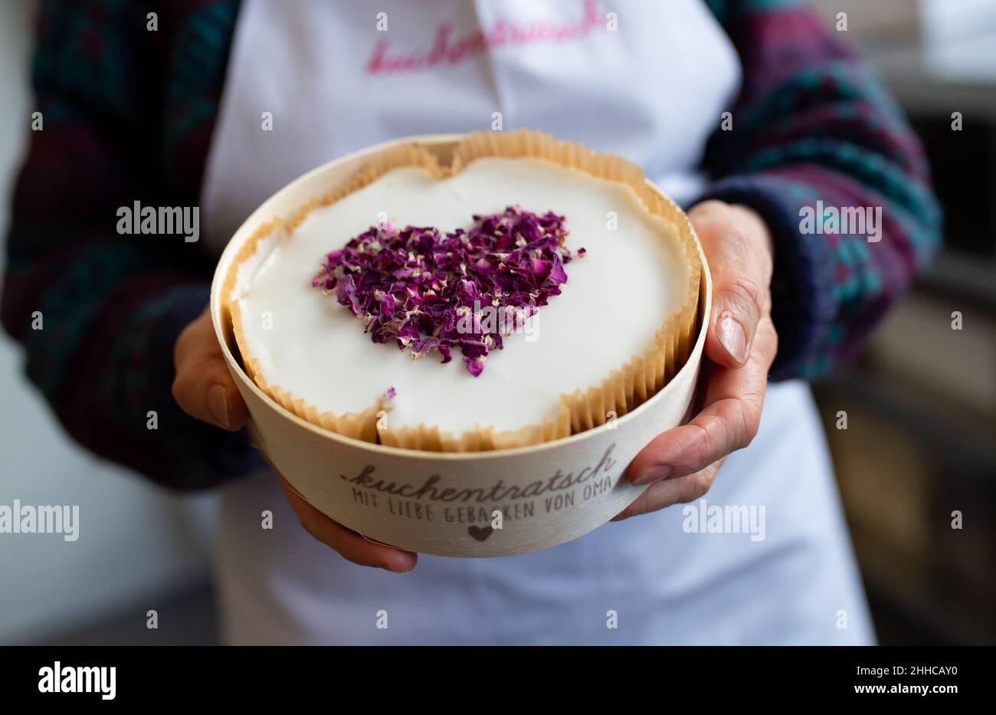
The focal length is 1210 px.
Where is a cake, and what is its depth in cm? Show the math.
Position in the image: (470, 295)
Edge pixels: (231, 323), (697, 271)
Size in pixels = √((697 - 231)² + (323 - 271)²) = 469 px
True size ≈ 18.4 cm
Depth = focal length × true size / size in pixels = 1210 × 18.4 / 469 = 47.5 cm
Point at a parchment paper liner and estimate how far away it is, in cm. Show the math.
Position in the image: (571, 405)
Edge pixels: (233, 321), (696, 293)
Size in pixels = √((696 - 233)² + (321 - 293)²) = 464 px
True size ≈ 17.4 cm
Depth = focal length × true size / size in pixels = 1210 × 17.4 / 464 = 45.4 cm
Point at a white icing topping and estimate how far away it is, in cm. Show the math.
Position in the image: (512, 373)
Edge pixels: (245, 329), (687, 266)
Size in pixels = √((687 - 245)² + (329 - 266)²) = 446 px
True size ≈ 17.5 cm
Depth = focal length × true size / size in pixels = 1210 × 17.5 / 446 = 47.5 cm
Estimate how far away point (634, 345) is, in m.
0.456
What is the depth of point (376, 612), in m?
0.633
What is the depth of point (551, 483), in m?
0.429
